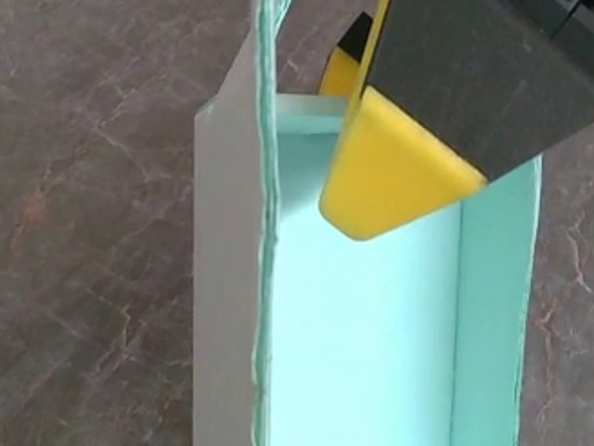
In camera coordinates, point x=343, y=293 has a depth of 225 mm.
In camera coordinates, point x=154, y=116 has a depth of 406 mm.
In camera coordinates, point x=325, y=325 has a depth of 224 mm.
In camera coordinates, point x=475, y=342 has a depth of 237 mm.
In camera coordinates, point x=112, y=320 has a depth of 325 mm.
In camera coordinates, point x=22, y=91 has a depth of 389 mm.
